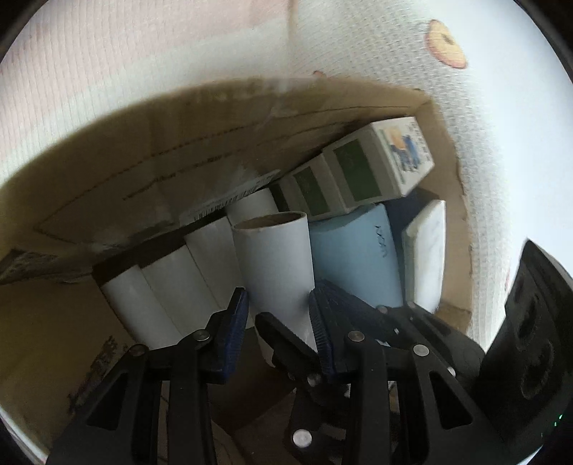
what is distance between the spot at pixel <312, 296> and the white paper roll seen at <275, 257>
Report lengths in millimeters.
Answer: 30
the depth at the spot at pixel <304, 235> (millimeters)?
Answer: 114
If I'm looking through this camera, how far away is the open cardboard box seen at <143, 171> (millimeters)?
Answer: 50
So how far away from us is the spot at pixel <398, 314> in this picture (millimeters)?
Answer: 120
